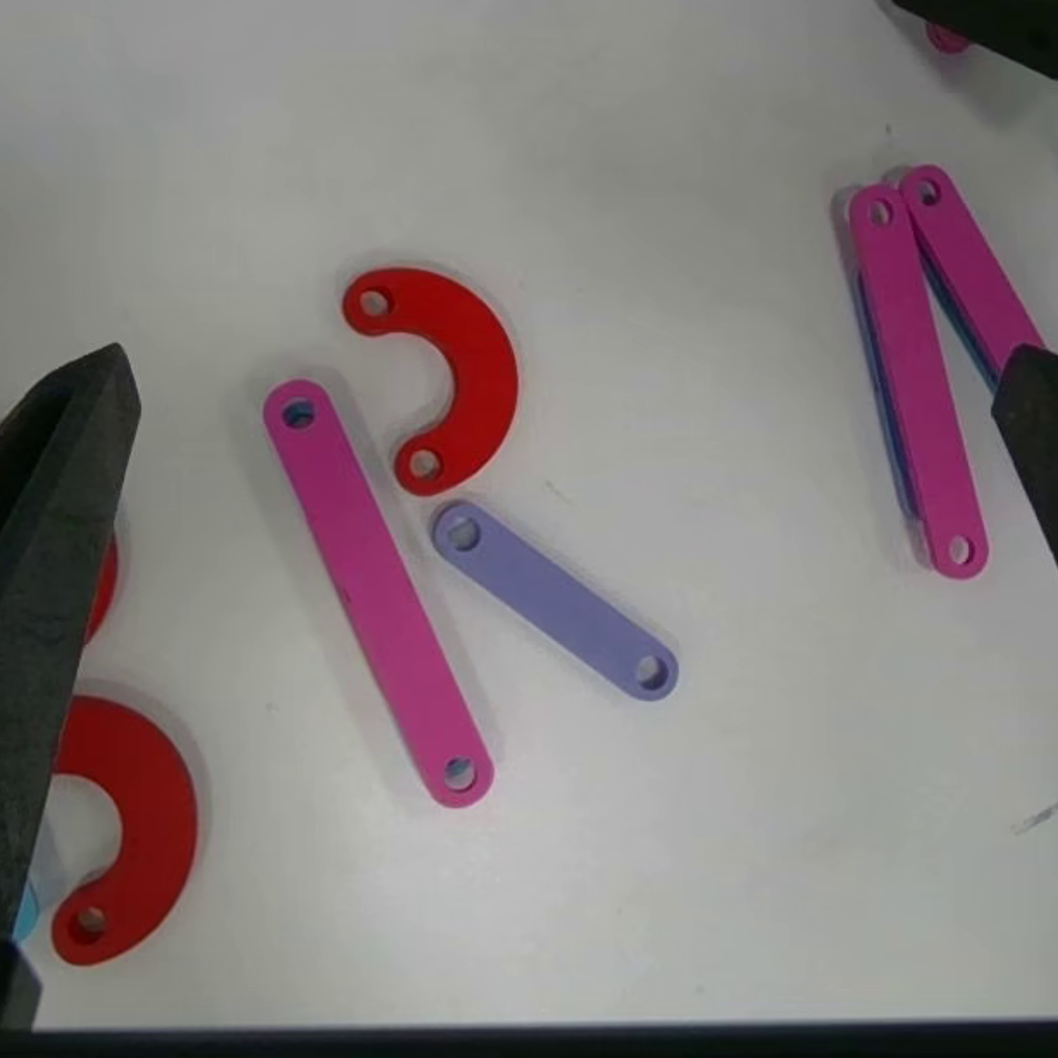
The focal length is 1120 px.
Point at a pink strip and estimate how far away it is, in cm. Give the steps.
Location: (388, 621)
Endpoints: (284, 383), (470, 803)
Apparent size = √((470 − 284)² + (803 − 383)²) = 459 px
Actual size ≈ 13.1 cm
Distance = focal length × actual size / apparent size = 1120 × 13.1 / 459 = 32.0 cm
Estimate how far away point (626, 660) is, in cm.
33.5
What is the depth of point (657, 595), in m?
0.34
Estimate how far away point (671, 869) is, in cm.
33.5
